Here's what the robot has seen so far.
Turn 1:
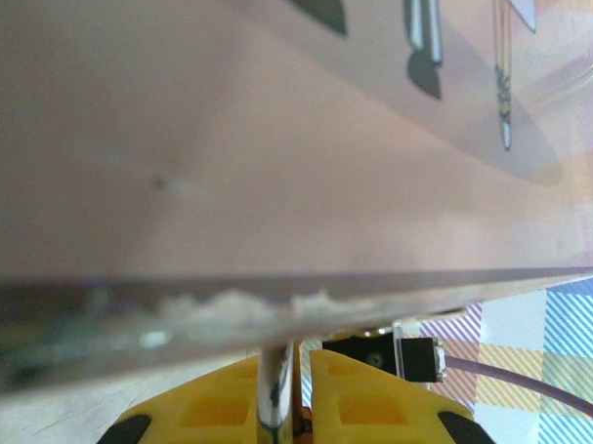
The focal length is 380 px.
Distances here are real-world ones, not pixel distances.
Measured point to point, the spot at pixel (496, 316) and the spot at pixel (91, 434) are 56 centimetres apart.
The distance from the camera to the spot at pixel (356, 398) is 7 centimetres.
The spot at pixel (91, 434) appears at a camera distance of 21 centimetres.
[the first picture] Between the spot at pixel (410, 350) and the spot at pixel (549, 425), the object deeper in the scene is the spot at pixel (549, 425).
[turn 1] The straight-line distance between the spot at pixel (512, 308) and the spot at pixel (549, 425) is 17 centimetres.
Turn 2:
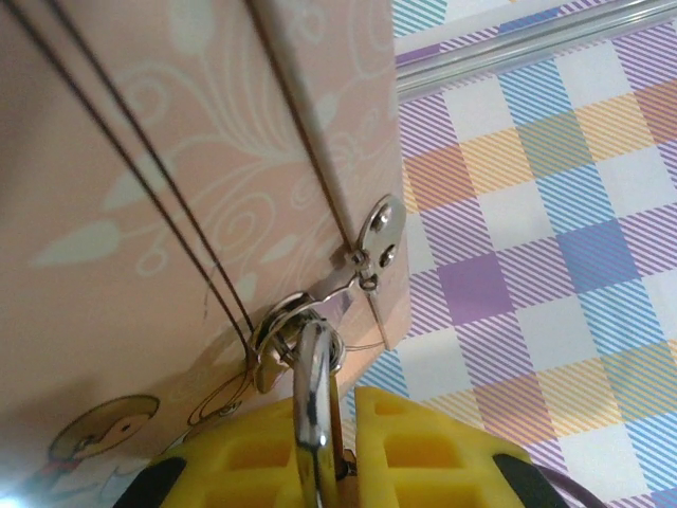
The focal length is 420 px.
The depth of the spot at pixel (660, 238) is 58 centimetres.
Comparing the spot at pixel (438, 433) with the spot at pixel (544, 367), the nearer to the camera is the spot at pixel (438, 433).
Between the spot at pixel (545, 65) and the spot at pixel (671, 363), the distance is 47 centimetres.
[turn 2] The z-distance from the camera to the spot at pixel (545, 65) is 64 centimetres.
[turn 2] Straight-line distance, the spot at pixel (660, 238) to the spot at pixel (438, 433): 67 centimetres.
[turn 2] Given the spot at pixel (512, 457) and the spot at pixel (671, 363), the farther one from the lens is the spot at pixel (671, 363).
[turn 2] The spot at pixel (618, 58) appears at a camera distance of 63 centimetres.
